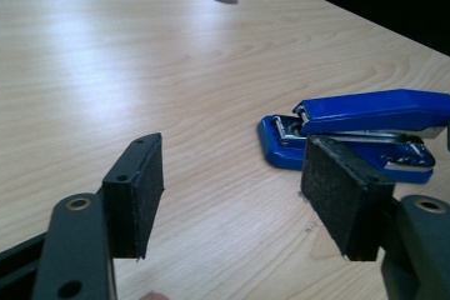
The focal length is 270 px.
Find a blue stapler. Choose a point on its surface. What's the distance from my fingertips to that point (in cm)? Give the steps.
Where the fingertips would meet: pixel (229, 168), depth: about 11.4 cm
Blue stapler: pixel (381, 121), depth: about 18.1 cm
Ahead = object depth - fingertip depth = 18.1 - 11.4 = 6.7 cm
Right of the fingertips: about 10.8 cm
Down from the fingertips: about -2.6 cm
Straight-line distance = sqrt(ahead^2 + right^2 + down^2) = sqrt(6.7^2 + 10.8^2 + (-2.6)^2) = 13.0 cm
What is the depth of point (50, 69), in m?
0.236
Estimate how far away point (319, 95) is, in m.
0.279
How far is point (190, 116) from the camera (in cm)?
22.0
